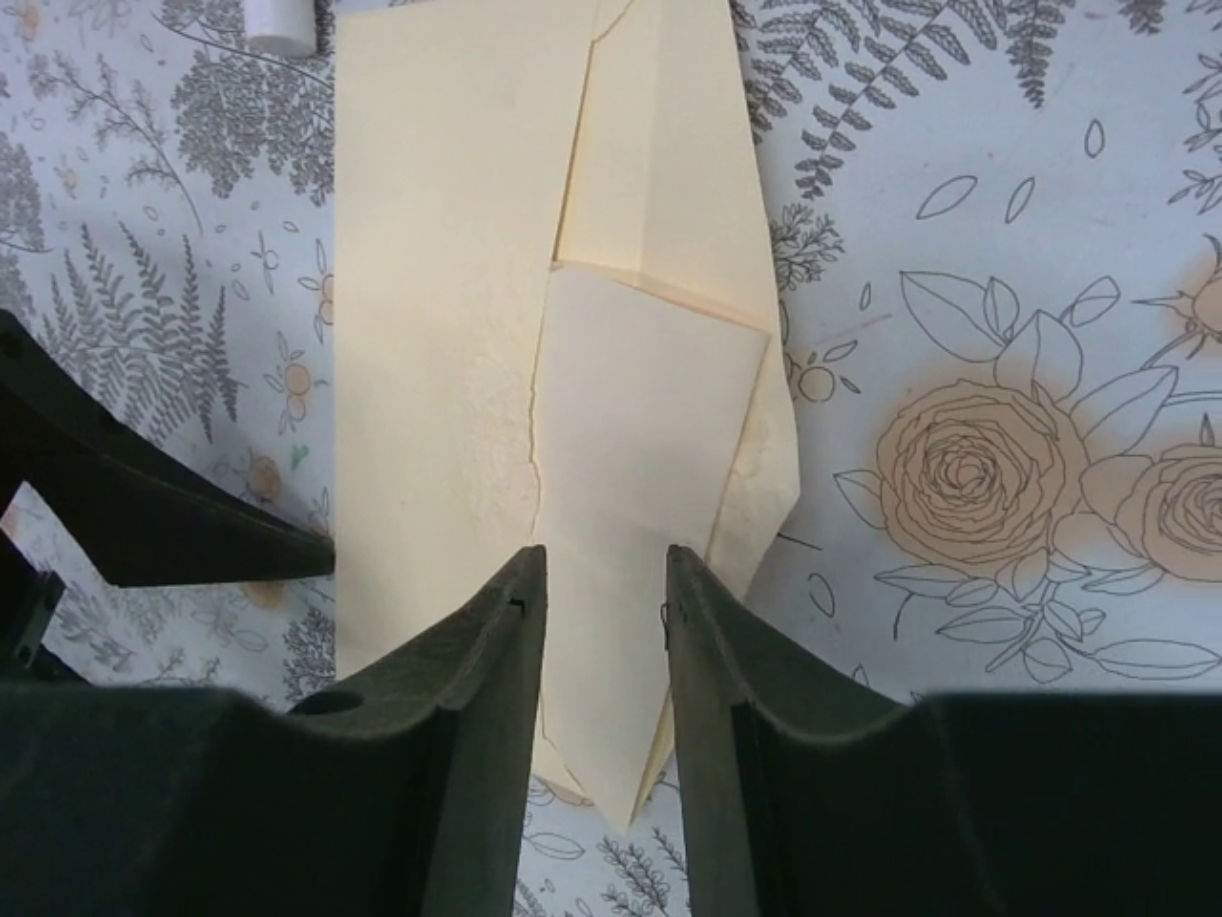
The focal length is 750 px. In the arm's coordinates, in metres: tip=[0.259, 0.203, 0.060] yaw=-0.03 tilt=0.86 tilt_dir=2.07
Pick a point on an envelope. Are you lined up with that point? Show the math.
Envelope: pixel (541, 132)
Where the gripper would land if lowered vertically: (697, 519)
Offset right in the image ≈ -0.046 m
Offset up in the image ≈ 0.099 m
Image right, in the arm's axes = (cos(yaw), sin(yaw)) = (cos(-0.03), sin(-0.03)) = (1.000, -0.030)
Image up, in the arm's axes = (-sin(yaw), cos(yaw)) = (0.030, 1.000)
Move = offset right · image right + offset up · image up = -0.046 · (1.000, -0.030) + 0.099 · (0.030, 1.000) = (-0.043, 0.100) m
New position = tip + move = (0.259, 0.203) + (-0.043, 0.100) = (0.216, 0.303) m
Length of the move = √((-0.043)² + 0.100²) = 0.109 m
Lined up (within 0.02 m)? 0.109 ≥ 0.02, so no
